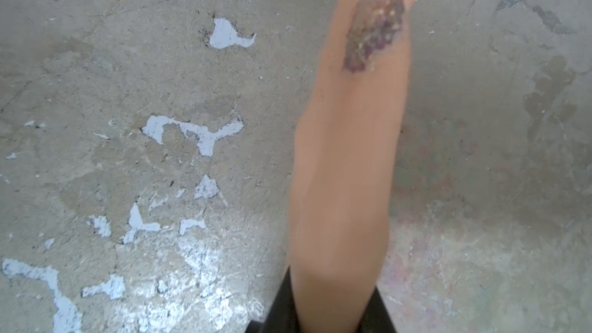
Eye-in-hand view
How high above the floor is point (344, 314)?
Its height is 116 mm.
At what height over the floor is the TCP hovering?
The tips are 83 mm up.
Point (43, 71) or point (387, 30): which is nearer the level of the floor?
Point (43, 71) is lower.
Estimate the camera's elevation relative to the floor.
It's 182 mm up.
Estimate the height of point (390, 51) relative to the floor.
Its height is 127 mm.
